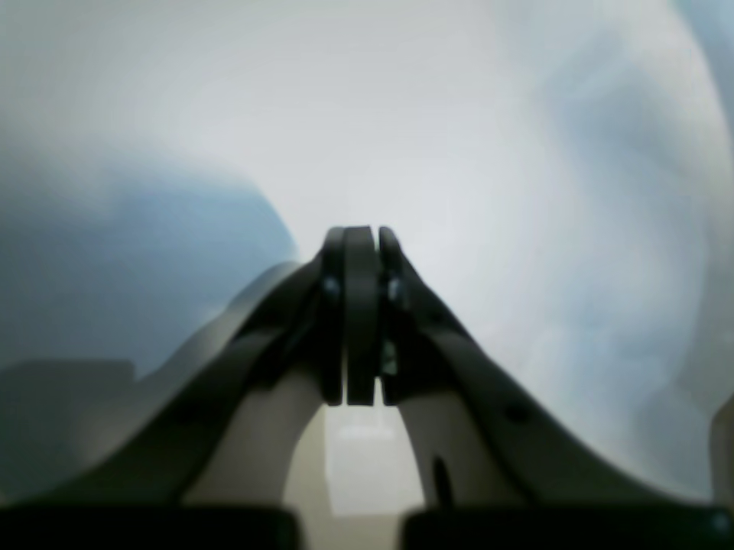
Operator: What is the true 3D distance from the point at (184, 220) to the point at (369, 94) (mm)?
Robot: approximately 76 millimetres
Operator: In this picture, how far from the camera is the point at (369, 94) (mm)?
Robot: approximately 146 millimetres
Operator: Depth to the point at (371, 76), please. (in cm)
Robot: approximately 14.6 centimetres
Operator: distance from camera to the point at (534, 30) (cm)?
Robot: approximately 15.9 centimetres
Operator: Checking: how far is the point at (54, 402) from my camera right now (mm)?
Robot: approximately 121 millimetres
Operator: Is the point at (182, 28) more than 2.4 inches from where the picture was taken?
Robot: yes
